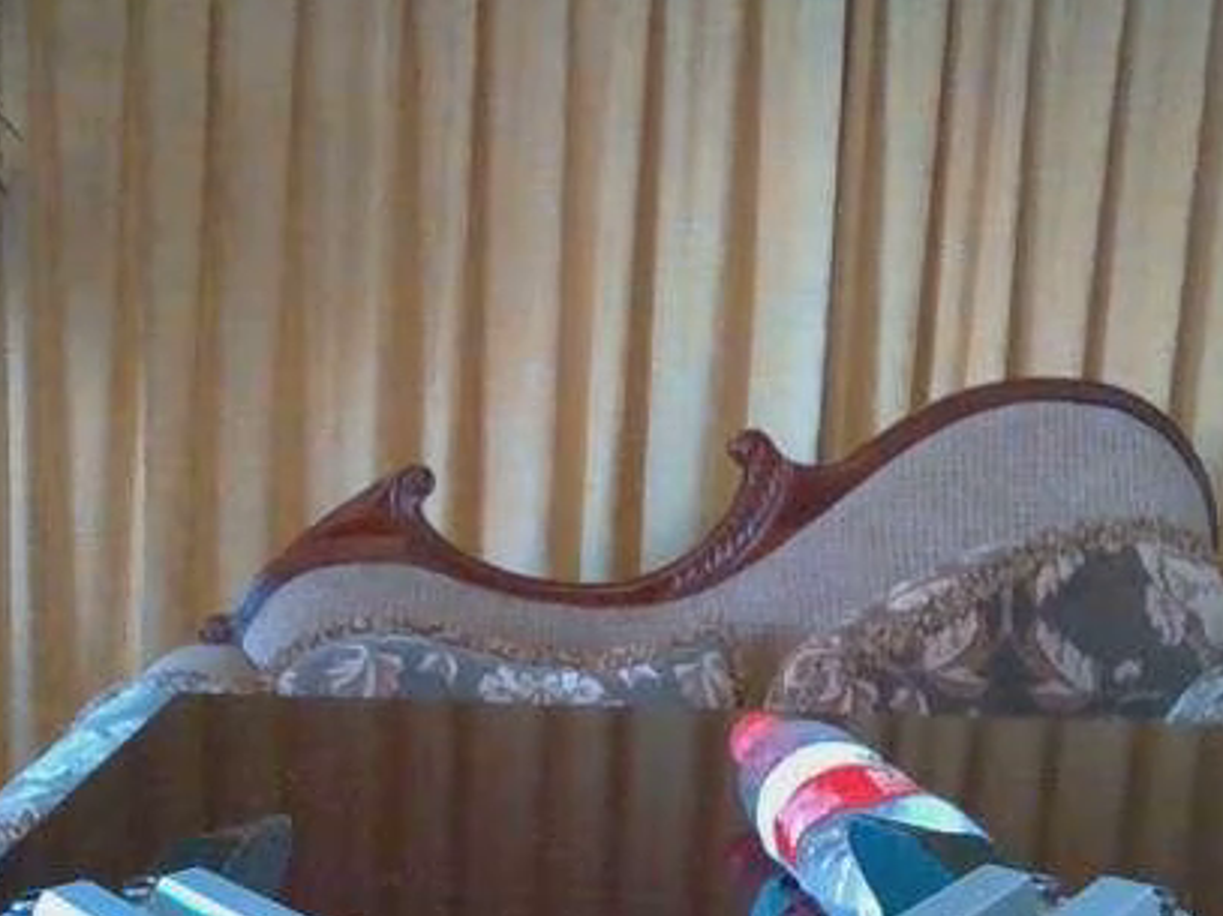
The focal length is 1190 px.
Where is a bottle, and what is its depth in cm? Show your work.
Pixel: (812, 776)
Endpoints: (775, 858), (881, 760)
Apparent span = √((881 − 775)² + (858 − 760)²) = 144 px
True span ≈ 6.2 cm
Depth = focal length × true span ÷ apparent span = 1190 × 6.2 ÷ 144 = 51.2 cm
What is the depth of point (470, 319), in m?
2.437
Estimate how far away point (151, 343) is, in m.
2.412
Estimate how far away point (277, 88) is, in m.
2.360
